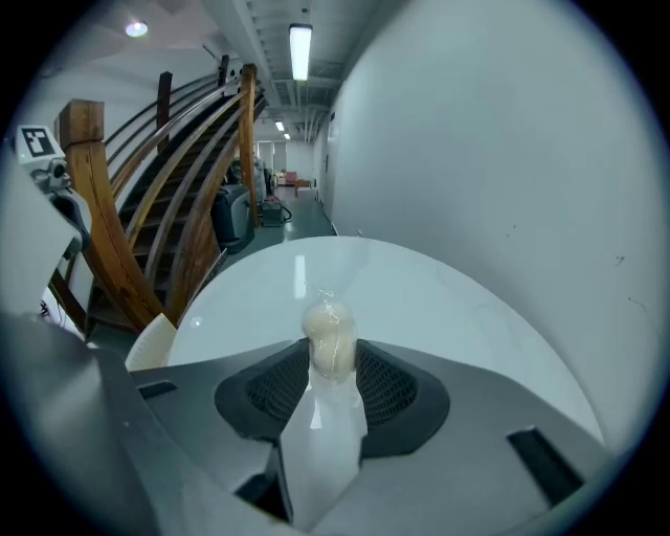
**Please report the distance between the lens and point column 255, row 302.
A. 228 millimeters
B. 120 millimeters
C. 63 millimeters
D. 33 millimeters**
A. 228 millimeters

**Need depth of point column 397, row 321 from the camera.
A. 143 millimeters
B. 95 millimeters
C. 63 millimeters
D. 216 millimeters**
D. 216 millimeters

**Depth-wise, which is further back, point column 263, row 169 or point column 283, row 388?
A. point column 283, row 388
B. point column 263, row 169**
B. point column 263, row 169

**please estimate depth for point column 432, row 179
A. 493 millimeters
B. 258 millimeters**
A. 493 millimeters

**Please report the distance between the lens and point column 273, row 398.
A. 64 millimeters
B. 31 millimeters**
A. 64 millimeters

**Point column 284, row 146 — depth?
A. 3595 millimeters
B. 6791 millimeters**
A. 3595 millimeters

**Measure how far point column 284, row 146 and point column 263, row 169 are from each other.
A. 2949 millimeters
B. 1923 millimeters
C. 1253 millimeters
D. 4524 millimeters**
B. 1923 millimeters

